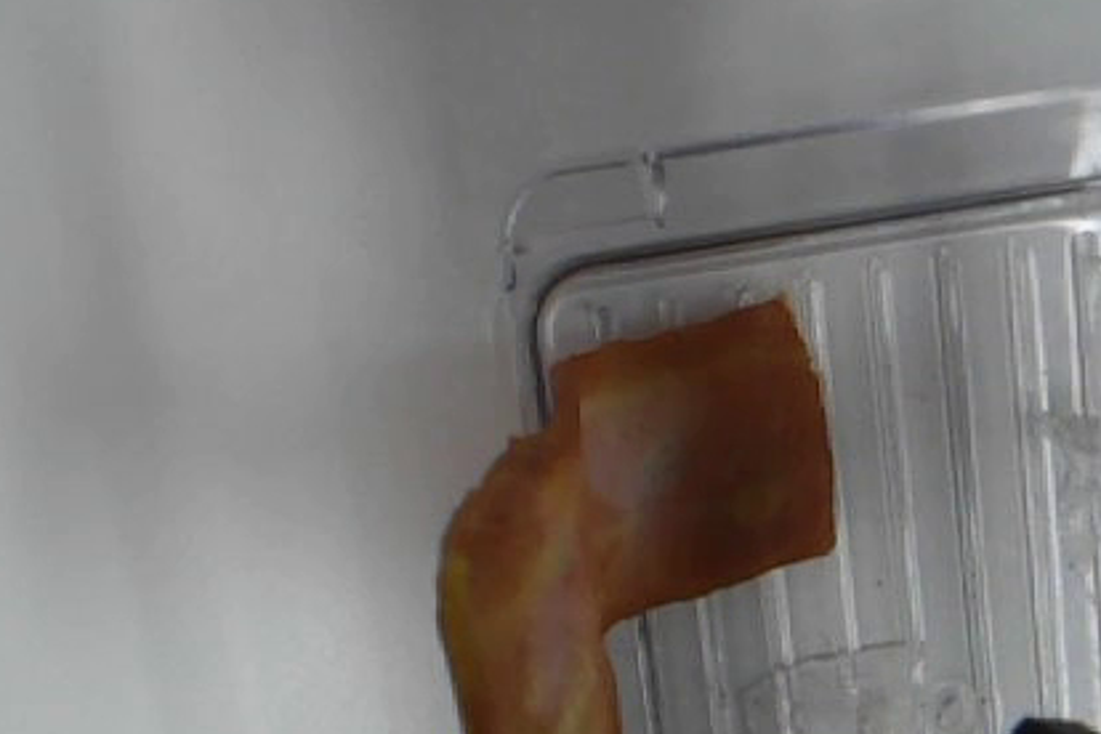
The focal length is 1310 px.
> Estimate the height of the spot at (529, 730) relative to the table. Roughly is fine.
9 cm
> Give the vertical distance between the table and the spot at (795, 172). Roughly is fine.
0 cm
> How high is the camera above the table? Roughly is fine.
21 cm
